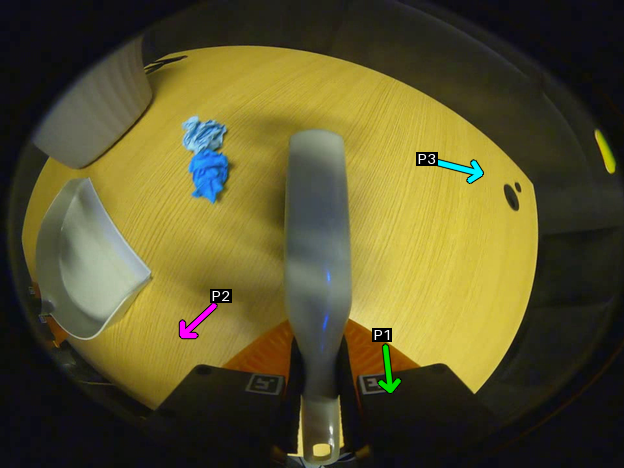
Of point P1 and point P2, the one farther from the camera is point P2.
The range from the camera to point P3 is 20 centimetres.
